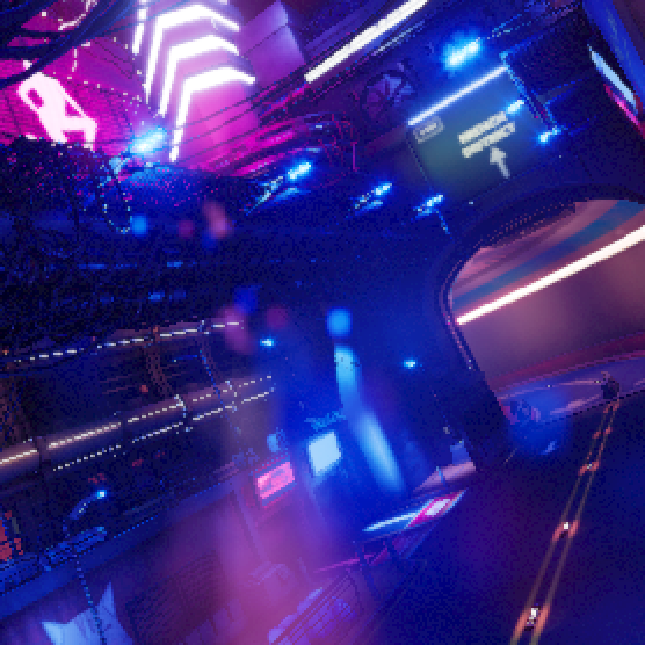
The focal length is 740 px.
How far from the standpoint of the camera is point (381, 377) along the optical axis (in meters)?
42.9

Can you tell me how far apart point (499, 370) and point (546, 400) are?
2472 cm

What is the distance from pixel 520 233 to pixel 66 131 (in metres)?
30.2

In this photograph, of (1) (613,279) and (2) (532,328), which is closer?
(1) (613,279)

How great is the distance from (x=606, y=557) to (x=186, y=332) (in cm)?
2592

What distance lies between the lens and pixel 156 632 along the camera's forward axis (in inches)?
924

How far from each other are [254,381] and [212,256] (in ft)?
69.9

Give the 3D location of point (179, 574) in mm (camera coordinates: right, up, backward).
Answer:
(-4955, -8421, -25370)

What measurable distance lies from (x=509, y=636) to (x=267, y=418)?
2968cm

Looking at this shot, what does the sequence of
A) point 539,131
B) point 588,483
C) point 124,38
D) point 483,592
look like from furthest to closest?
point 124,38 > point 539,131 > point 588,483 > point 483,592

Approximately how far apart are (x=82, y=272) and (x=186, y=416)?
2091cm

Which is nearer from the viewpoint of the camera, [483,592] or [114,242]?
[114,242]

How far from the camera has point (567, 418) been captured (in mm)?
44534

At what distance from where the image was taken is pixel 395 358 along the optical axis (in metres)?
45.1

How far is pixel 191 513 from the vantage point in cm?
2665

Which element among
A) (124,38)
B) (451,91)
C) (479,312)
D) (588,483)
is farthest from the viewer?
(479,312)

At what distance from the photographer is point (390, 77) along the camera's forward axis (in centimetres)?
4623

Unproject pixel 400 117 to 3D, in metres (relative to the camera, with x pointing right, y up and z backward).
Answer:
(4.59, 12.87, -46.22)

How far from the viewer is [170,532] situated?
84.5 ft

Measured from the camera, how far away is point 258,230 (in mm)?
25188

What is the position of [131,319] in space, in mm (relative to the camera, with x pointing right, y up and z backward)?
(-5733, 145, -21461)

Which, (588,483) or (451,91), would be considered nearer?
(588,483)

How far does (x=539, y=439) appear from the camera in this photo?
136 feet
